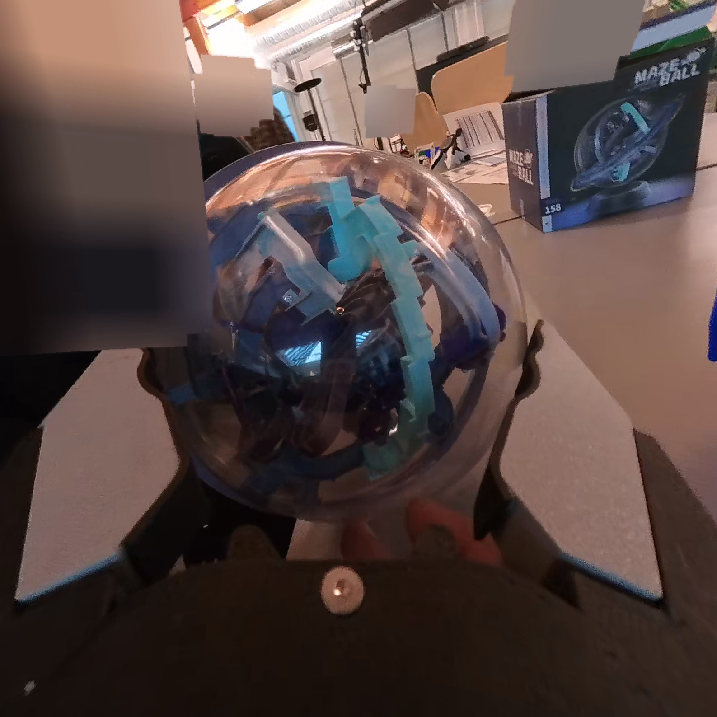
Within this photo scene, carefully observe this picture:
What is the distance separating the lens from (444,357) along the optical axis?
11.7 cm

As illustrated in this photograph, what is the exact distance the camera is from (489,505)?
0.07 metres

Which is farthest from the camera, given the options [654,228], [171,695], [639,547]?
[654,228]

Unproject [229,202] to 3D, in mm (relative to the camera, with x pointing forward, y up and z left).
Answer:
(123, 55, 46)

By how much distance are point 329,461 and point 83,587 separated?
2.83 inches

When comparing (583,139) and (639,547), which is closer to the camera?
(639,547)

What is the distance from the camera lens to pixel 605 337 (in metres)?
0.28

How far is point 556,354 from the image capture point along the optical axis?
108 mm

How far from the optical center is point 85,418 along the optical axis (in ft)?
0.26

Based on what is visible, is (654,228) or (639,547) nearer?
(639,547)

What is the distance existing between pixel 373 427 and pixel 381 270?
0.05 meters

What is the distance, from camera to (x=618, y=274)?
35.3 centimetres

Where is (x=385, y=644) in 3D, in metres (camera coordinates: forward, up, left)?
(0.047, -0.035, -0.003)

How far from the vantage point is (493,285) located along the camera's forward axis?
0.405ft

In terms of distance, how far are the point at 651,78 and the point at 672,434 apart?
43.1cm

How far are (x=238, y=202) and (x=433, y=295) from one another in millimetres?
75

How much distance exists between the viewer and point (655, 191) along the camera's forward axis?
46.3 cm

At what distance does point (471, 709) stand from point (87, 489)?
0.07 meters

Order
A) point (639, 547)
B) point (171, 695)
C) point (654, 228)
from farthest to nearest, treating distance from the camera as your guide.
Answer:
point (654, 228) → point (639, 547) → point (171, 695)

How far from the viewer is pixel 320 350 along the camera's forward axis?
11.4 centimetres

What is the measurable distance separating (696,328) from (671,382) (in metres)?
0.07

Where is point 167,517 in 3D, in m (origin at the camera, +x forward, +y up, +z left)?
(0.064, -0.028, 0.034)

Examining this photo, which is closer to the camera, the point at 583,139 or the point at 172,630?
the point at 172,630
